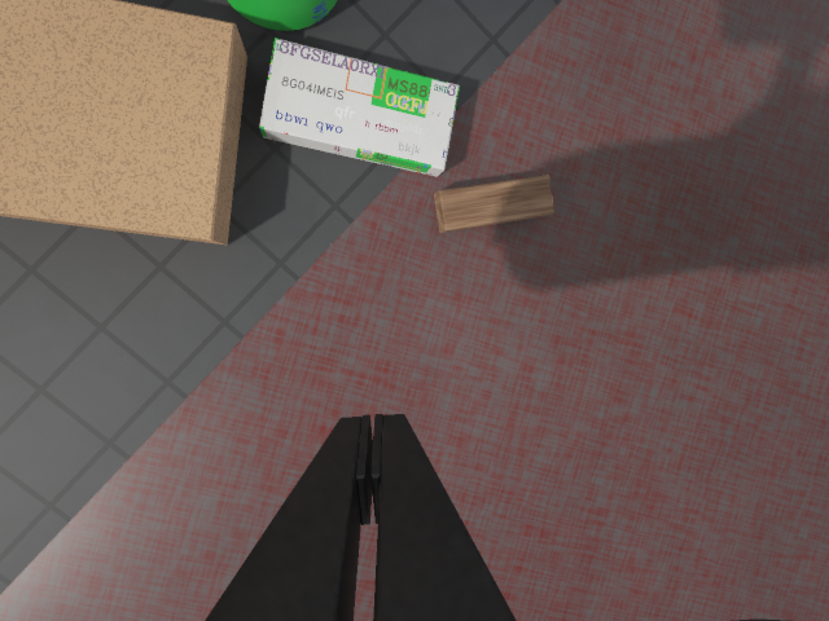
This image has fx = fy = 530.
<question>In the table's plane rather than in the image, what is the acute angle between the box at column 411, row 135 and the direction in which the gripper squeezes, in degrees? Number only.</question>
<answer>14</answer>
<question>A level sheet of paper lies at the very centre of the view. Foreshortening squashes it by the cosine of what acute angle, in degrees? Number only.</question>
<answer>10</answer>
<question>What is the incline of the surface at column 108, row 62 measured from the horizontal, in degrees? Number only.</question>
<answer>0</answer>
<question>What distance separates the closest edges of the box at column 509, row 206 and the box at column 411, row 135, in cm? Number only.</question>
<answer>0.8</answer>
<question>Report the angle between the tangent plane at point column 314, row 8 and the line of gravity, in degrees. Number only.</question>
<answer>0</answer>
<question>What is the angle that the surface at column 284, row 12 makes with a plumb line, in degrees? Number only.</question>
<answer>0</answer>
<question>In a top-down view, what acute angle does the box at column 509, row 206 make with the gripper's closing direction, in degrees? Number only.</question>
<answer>6</answer>
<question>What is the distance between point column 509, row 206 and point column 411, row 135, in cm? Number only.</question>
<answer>5.2</answer>
